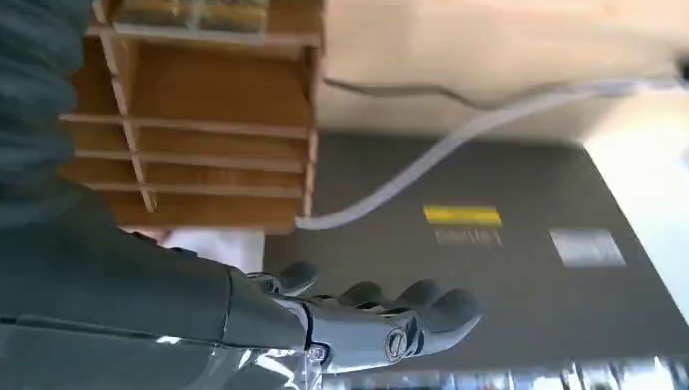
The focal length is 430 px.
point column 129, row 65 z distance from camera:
0.24 m.
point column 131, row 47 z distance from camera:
0.24 m.
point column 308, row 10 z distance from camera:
0.21 m.
